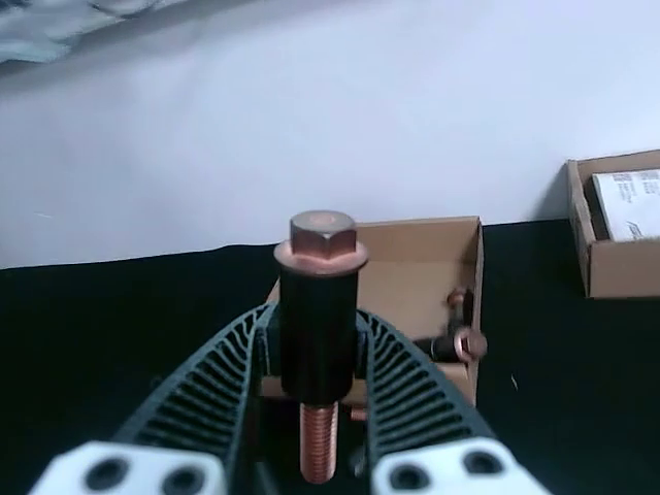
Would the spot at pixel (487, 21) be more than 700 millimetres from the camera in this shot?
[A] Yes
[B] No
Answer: B
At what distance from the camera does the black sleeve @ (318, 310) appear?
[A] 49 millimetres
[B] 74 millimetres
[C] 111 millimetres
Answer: C
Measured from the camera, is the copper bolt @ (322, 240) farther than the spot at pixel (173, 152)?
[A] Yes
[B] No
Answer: B
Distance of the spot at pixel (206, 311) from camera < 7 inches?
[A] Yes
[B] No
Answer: B
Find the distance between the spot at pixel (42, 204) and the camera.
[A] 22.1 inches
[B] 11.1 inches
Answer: A
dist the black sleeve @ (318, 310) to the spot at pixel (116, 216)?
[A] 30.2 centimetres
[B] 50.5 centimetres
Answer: B
